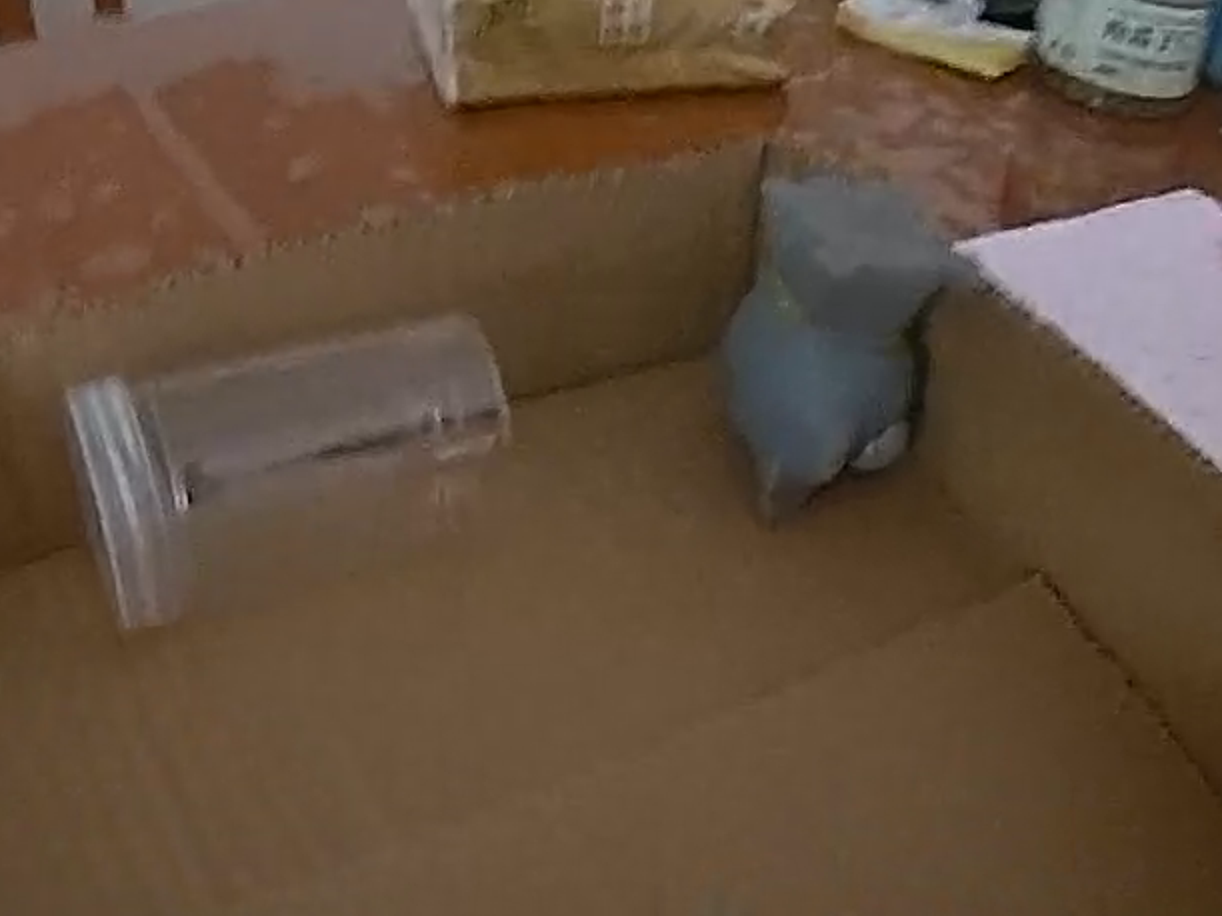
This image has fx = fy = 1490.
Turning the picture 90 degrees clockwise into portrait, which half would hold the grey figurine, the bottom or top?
bottom

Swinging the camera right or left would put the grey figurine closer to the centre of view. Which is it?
right

